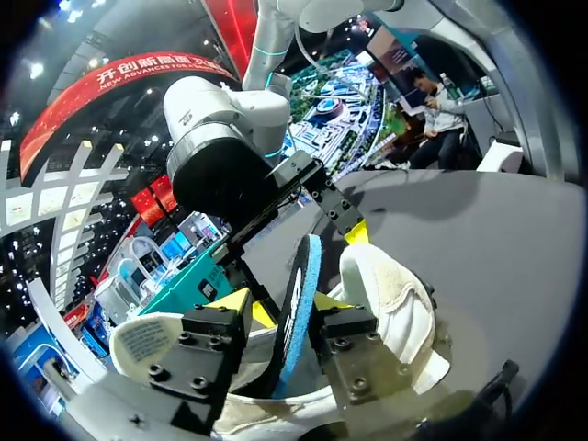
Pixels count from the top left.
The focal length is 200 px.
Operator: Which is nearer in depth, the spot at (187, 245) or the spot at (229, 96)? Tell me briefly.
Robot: The spot at (229, 96).
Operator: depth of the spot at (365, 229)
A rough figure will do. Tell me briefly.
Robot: The depth is 13 cm.
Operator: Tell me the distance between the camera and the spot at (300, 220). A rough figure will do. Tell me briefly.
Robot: Around 73 cm.
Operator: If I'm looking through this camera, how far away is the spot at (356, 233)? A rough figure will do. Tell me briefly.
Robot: I'd say 13 cm.
